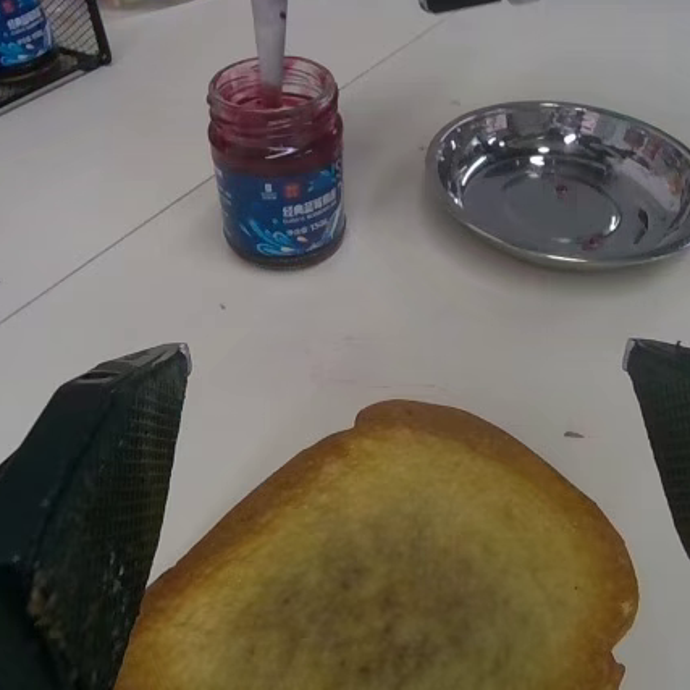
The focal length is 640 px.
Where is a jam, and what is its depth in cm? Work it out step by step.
Position in the image: (277, 149)
Endpoints: (274, 95), (280, 265)
Size in pixels = sqrt((280 - 274)^2 + (265 - 95)^2) = 170 px
Physical size: about 7.3 cm
Depth = focal length * physical size / size in pixels = 640 * 7.3 / 170 = 27.5 cm
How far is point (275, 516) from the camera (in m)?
0.19
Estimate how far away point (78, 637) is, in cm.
6.2
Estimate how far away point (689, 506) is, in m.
0.09
